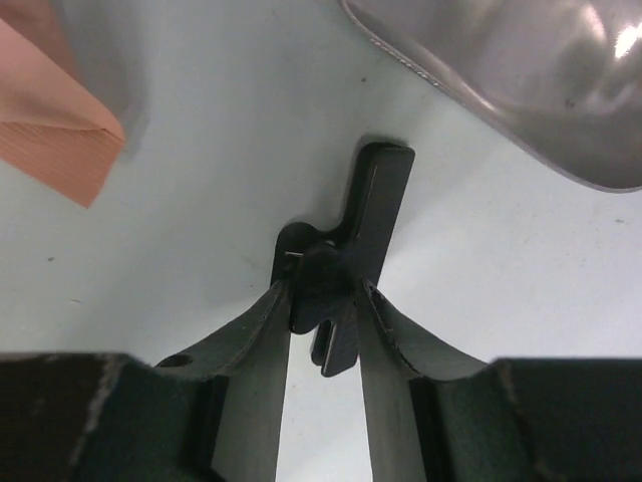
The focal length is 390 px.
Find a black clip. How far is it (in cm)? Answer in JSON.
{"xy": [322, 263], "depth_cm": 14.1}
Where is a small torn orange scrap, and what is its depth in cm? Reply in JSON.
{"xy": [61, 136], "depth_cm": 10.6}
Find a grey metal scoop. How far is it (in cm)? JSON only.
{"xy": [547, 69], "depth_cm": 14.1}
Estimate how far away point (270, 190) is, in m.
0.14
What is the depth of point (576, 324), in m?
0.22
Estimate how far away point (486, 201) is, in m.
0.17
